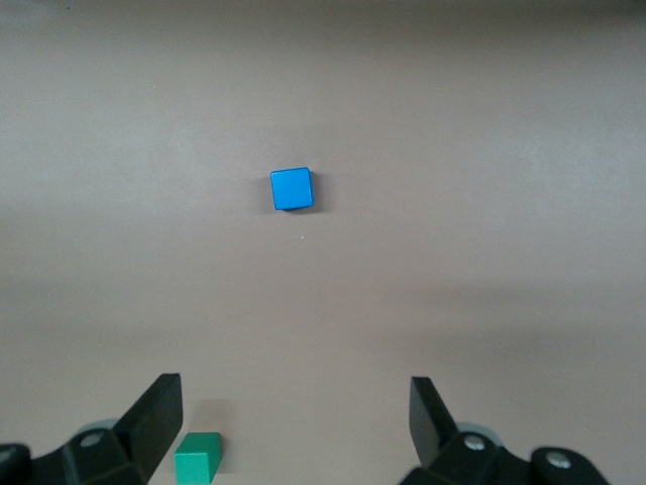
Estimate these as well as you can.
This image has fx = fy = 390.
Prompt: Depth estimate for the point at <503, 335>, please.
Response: 564 mm

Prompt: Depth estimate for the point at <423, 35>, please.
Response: 524 mm

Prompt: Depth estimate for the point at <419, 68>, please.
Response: 529 mm

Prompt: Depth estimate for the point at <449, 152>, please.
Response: 539 mm

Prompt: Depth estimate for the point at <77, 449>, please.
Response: 102 mm

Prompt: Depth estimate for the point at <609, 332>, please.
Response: 560 mm

